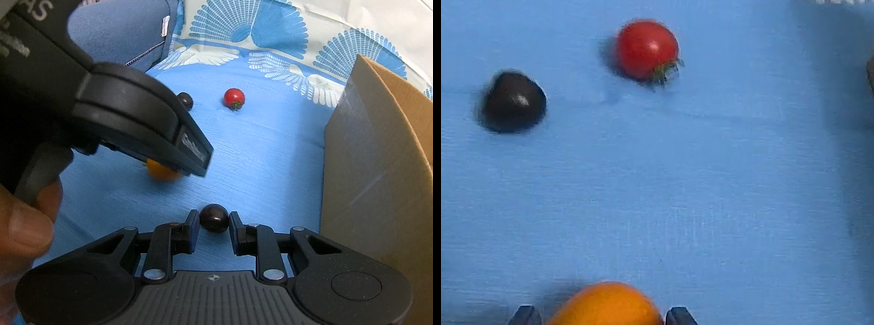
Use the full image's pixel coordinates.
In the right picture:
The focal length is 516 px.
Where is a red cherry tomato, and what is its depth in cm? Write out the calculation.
Pixel: (646, 48)
Opposite edges: (612, 51), (679, 51)
Size in the image = 679 - 612 = 67 px
Actual size: about 3.4 cm
Distance from the camera = focal length * actual size / size in the image = 516 * 3.4 / 67 = 26.2 cm
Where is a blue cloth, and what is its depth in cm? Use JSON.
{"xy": [690, 182], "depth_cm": 23.1}
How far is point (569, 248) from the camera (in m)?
0.207
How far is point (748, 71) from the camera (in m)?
0.273
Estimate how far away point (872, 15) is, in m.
0.324
